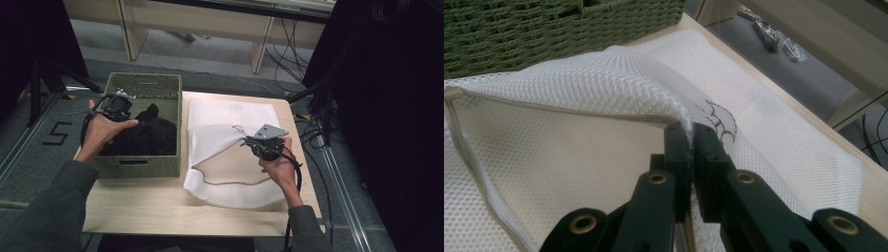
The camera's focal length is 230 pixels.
Is the distance from the camera to the spot at (545, 21) smaller than the distance from the camera to the spot at (875, 188)? Reply YES or NO.
YES.
Which is nearer in depth, the spot at (491, 153) or the spot at (814, 94)? Reply in plain English.
The spot at (491, 153).
Please give distance of the spot at (491, 153) from the spot at (524, 132). I need it in centimetres. Roughly is fine. Reply in plain English.
3 cm or so.
